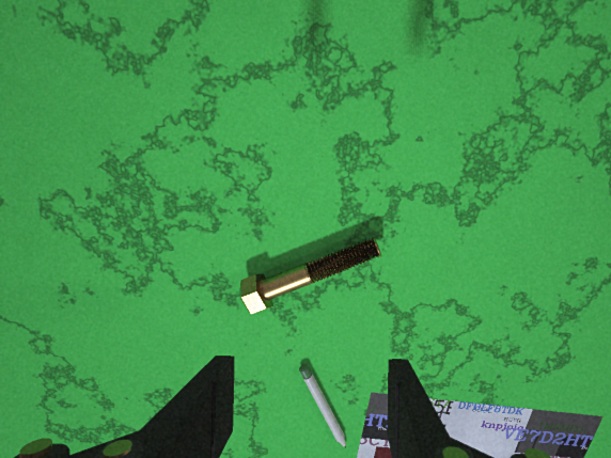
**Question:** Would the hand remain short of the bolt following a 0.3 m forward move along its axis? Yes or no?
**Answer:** No.

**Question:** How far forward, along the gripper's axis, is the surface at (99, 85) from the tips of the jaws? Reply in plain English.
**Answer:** For the fingertips to be even with the surface at (99, 85), the arm must advance 0.107 m.

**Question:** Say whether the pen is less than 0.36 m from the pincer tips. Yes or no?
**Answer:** Yes.

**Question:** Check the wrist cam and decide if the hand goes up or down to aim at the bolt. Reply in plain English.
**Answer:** In the wrist camera image, pointing straight at the bolt requires the gripper to move up.

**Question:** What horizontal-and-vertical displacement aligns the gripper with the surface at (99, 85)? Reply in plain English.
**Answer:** Aligning the claw with the surface at (99, 85) in the gripper's own frame takes 0.145 m left and 0.139 m up.

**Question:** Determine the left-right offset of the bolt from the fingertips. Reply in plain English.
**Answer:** Relative to the jaws, the side-to-side position of the bolt is 0.017 m left.

